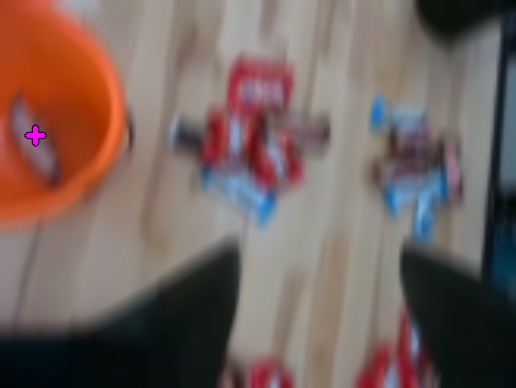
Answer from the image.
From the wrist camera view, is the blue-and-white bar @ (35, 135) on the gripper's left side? yes
